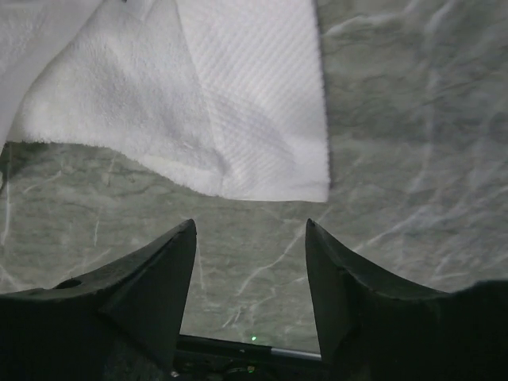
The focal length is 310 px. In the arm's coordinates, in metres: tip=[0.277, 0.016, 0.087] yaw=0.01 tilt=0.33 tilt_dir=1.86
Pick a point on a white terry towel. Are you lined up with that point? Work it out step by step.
White terry towel: pixel (203, 89)
Where the gripper would land: (264, 155)
Error right in the image ≈ -0.039 m
Error up in the image ≈ 0.043 m
Image right, in the arm's axes = (cos(yaw), sin(yaw)) = (cos(0.01), sin(0.01)) = (1.000, 0.010)
Image up, in the arm's axes = (-sin(yaw), cos(yaw)) = (-0.010, 1.000)
Move = error right * image right + error up * image up = -0.039 * (1.000, 0.010) + 0.043 * (-0.010, 1.000) = (-0.039, 0.043) m
New position = tip + move = (0.277, 0.016) + (-0.039, 0.043) = (0.238, 0.059) m
Length of the move = sqrt((-0.039)^2 + 0.043^2) = 0.058 m
Lined up (within 0.02 m)? 0.058 >= 0.02, so no
